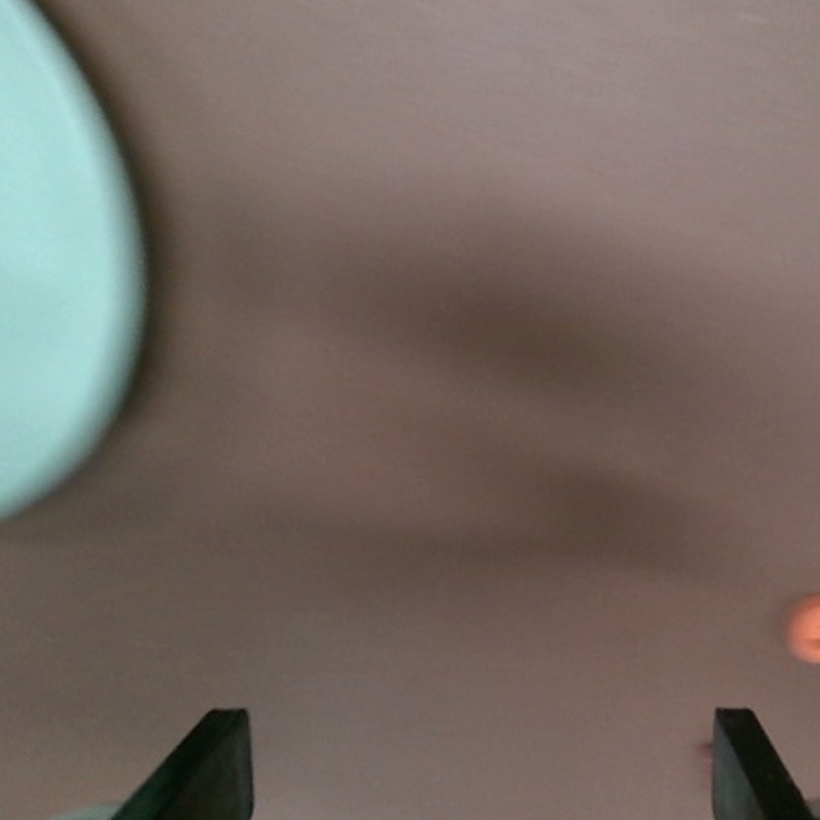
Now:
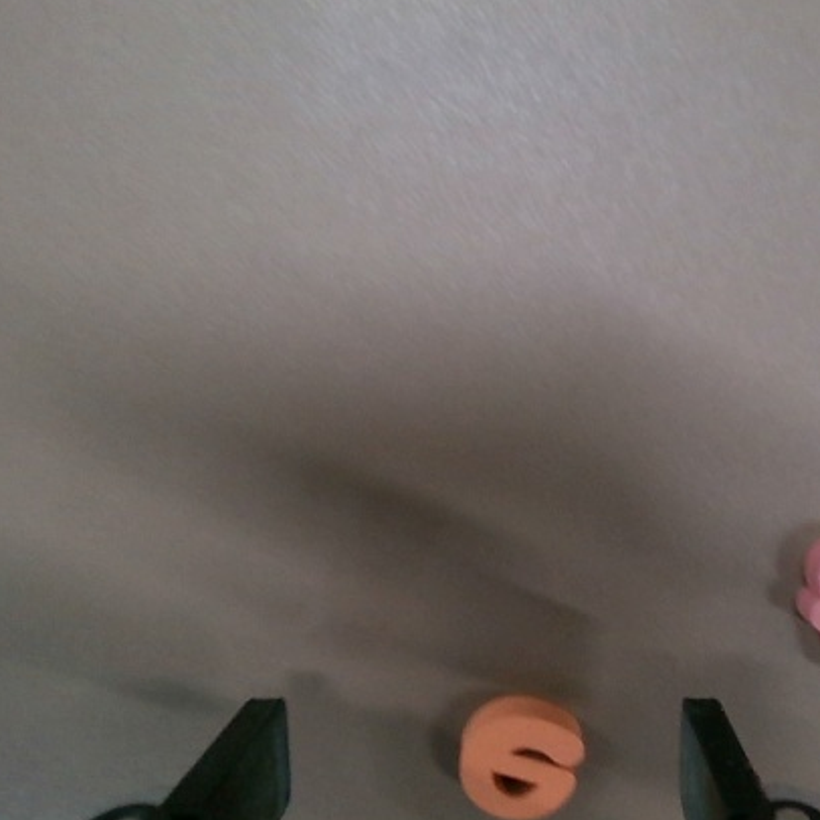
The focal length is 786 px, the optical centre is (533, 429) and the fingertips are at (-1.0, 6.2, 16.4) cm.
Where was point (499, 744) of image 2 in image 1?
[819, 621]
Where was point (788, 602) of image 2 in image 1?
out of view
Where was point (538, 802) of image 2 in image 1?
out of view
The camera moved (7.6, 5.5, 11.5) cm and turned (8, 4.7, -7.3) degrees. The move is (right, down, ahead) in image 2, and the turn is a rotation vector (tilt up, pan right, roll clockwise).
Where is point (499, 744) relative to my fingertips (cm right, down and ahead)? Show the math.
Same point in image 1: (819, 621)
Lens distortion: small
Corrected for the turn = (819, 621) rotated by (-8, -4.7, 7.3) degrees = (726, 768)
Parallax in x = 726 − 499 = 227 px
Pixels from centre = 726 − 533 = 193 px
Depth = (focal length × move right − pixels from centre × move ahead) / parallax = (786 × 7.6 − 193 × 11.5) / 227 = (5973.6 − 2219.5) / 227 = 3754.1 / 227 = 16.5 cm
Right of the camera = (x − centre x) × depth / focal length = (499 − 533) × 16.5 / 786 = -0.7 cm
Down from the camera = (y − centre y) × depth / focal length = (744 − 429) × 16.5 / 786 = 6.6 cm
Offset = (right, down, depth) − fingertips = (-0.7, 6.6, 16.5) − (-1.0, 6.2, 16.4) = (0.3, 0.4, 0.1) cm
Would closing now pinch that exact spot? yes
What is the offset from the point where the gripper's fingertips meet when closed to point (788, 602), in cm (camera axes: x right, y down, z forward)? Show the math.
Same point in image 1: out of view, so can't triangulate
Depth by eye ≈ 16.7 cm
Right of the camera = (x − centre x) × depth / focal length = (788 − 533) × 16.7 / 786 = 5.4 cm
Down from the camera = (y − centre y) × depth / focal length = (602 − 429) × 16.7 / 786 = 3.7 cm
Offset = (right, down, depth) − fingertips = (5.4, 3.7, 16.7) − (-1.0, 6.2, 16.4) = (6.4, -2.5, 0.3) cm
Would closing now pinch that exact spot? no
